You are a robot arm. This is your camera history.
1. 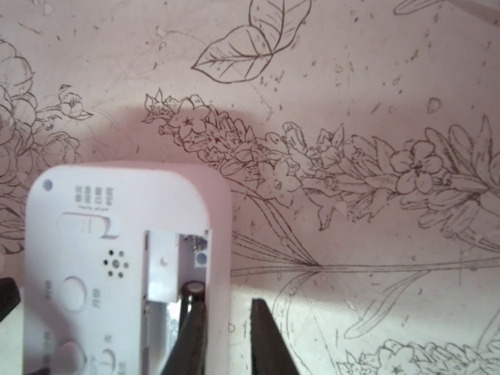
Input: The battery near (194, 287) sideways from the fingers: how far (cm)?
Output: Left: 1.3 centimetres
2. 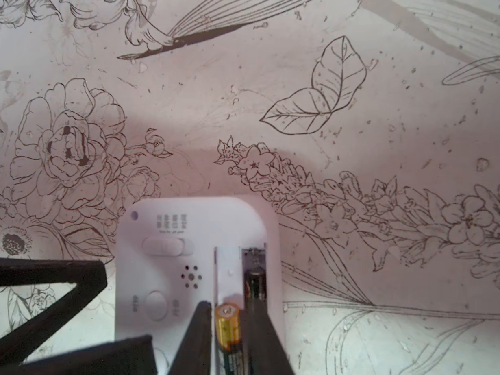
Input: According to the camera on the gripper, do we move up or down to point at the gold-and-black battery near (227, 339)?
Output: Down
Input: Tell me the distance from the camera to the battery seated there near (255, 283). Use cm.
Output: 11.7 centimetres
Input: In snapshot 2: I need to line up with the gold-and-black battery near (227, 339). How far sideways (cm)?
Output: Left: 0.1 centimetres
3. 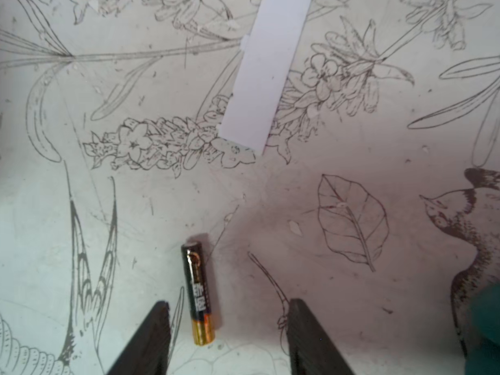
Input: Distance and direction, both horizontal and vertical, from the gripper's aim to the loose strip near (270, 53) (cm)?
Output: Right: 2.0 centimetres and up: 7.1 centimetres
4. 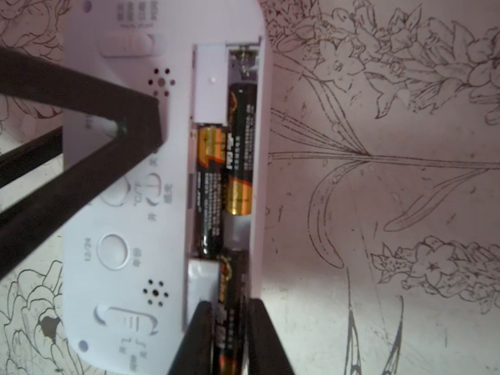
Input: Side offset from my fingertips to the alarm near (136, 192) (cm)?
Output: Left: 3.4 centimetres
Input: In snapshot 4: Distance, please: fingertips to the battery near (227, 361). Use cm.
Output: 1.2 centimetres
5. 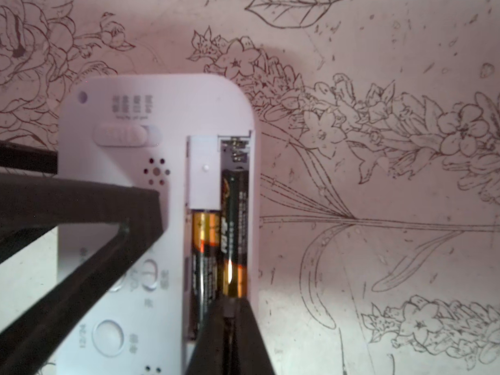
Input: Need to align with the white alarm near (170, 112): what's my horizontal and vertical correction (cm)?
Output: Left: 2.1 centimetres and up: 5.9 centimetres
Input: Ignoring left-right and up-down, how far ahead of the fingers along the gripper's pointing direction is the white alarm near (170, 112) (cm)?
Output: 3.1 centimetres
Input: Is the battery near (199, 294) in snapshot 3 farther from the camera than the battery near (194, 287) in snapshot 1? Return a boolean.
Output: True
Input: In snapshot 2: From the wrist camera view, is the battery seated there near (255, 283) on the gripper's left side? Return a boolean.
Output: False
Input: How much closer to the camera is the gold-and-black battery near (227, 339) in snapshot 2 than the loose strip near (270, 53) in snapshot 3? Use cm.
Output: 2.5 centimetres
